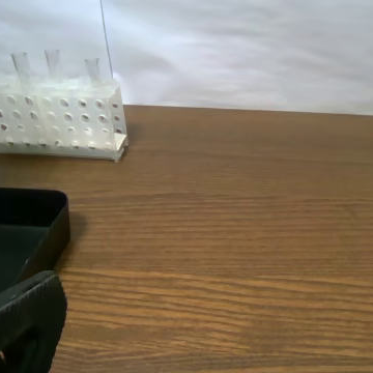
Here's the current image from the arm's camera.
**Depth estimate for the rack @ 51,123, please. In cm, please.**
~45.7cm.

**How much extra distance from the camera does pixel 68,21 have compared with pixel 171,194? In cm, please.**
~15.9cm.

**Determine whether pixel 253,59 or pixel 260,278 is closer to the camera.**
Pixel 260,278.

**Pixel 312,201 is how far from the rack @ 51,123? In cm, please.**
~34.2cm.

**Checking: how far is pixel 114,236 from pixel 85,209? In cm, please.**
~6.0cm.

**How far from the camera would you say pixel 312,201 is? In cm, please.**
~38.2cm.

